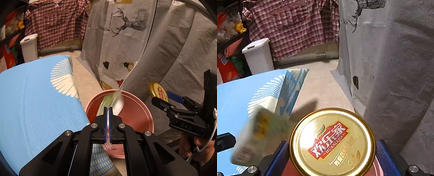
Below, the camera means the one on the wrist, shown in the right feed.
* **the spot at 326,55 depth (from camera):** 51.0in.
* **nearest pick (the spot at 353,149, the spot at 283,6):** The spot at 353,149.
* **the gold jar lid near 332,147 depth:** 4.1in.
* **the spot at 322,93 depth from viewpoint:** 34.4in.
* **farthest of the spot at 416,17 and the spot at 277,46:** The spot at 277,46.
